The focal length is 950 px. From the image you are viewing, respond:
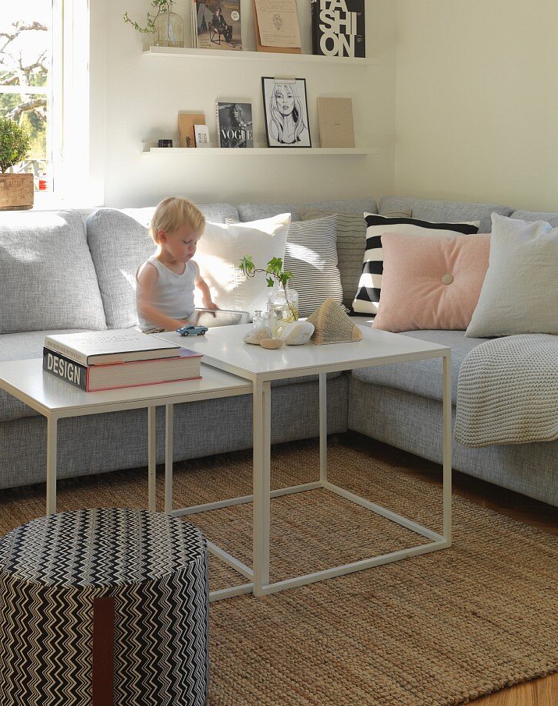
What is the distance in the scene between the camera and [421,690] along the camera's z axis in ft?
6.16

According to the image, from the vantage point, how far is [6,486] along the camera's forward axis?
9.22ft

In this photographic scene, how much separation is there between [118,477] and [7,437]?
18.1 inches

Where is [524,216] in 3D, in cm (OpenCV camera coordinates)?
(90, -50, 347)

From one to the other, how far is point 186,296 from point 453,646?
1535 mm

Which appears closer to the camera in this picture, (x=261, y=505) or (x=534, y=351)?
(x=261, y=505)

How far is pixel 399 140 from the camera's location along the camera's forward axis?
4556 millimetres

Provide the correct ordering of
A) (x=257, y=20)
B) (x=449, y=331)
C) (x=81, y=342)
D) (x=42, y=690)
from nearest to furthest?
(x=42, y=690) → (x=81, y=342) → (x=449, y=331) → (x=257, y=20)

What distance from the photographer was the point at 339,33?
426cm

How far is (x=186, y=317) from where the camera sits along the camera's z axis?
3.14 m

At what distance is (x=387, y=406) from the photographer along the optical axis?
3.24 m

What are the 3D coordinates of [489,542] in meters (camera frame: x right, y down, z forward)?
(0.58, 0.52, 2.61)

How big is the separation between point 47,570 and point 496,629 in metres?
1.02

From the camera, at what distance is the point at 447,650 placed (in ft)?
6.66

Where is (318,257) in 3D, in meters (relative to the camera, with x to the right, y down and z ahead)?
(0.15, -0.37, 3.70)

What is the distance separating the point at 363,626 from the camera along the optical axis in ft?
7.00

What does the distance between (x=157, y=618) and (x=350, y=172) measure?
3.15m

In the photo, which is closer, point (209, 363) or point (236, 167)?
point (209, 363)

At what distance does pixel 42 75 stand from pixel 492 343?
7.14ft

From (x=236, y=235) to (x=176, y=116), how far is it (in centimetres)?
77

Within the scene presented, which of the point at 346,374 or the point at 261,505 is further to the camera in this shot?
the point at 346,374

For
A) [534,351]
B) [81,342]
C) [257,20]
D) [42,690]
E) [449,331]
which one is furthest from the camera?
[257,20]

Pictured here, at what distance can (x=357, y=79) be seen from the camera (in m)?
4.40
